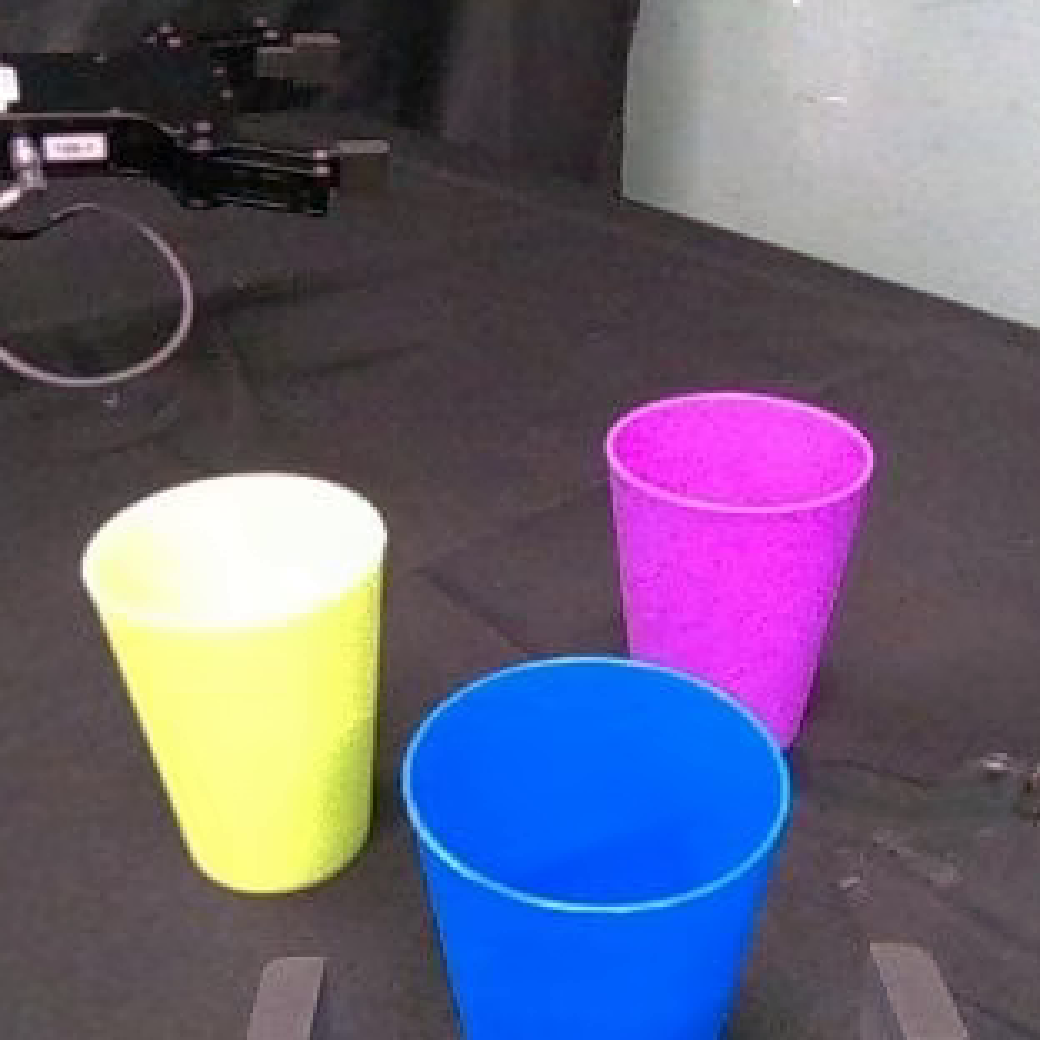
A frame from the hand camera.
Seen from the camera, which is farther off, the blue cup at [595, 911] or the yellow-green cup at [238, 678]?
The yellow-green cup.

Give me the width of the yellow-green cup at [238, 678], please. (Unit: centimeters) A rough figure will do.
5 cm.

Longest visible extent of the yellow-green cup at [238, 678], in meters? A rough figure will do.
0.10 m.

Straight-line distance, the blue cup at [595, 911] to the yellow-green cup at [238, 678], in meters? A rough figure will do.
0.10 m.

